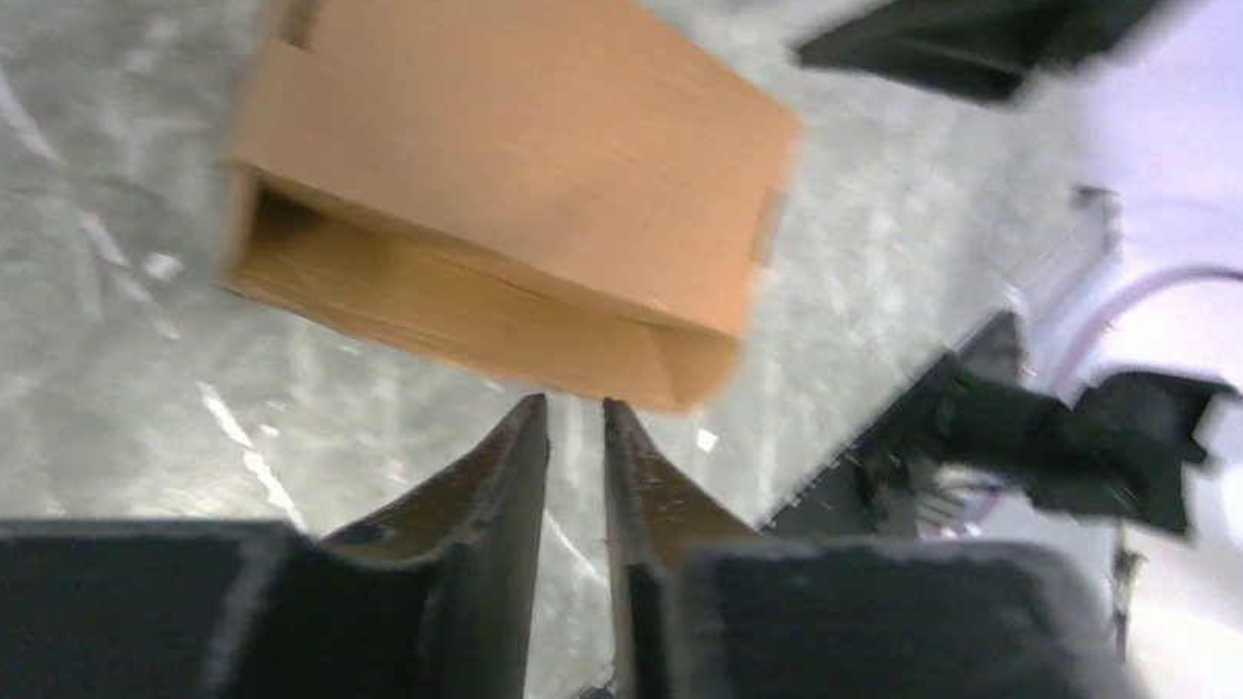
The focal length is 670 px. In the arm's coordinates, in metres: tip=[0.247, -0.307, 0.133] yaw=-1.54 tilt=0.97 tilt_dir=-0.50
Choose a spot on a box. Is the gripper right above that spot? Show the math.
Box: at (510, 165)
Where the gripper would land: (434, 364)
Offset right in the image ≈ 0.015 m
Offset up in the image ≈ 0.062 m
Image right, in the arm's axes = (cos(yaw), sin(yaw)) = (cos(-1.54), sin(-1.54)) = (0.031, -1.000)
Image up, in the arm's axes = (-sin(yaw), cos(yaw)) = (1.000, 0.031)
Move = offset right * image right + offset up * image up = 0.015 * (0.031, -1.000) + 0.062 * (1.000, 0.031) = (0.062, -0.013) m
Target = tip + move = (0.247, -0.307) + (0.062, -0.013) = (0.309, -0.320) m
Length of the move = sqrt(0.062^2 + (-0.013)^2) = 0.063 m
Lined up (within 0.02 m)? 0.063 >= 0.02, so no
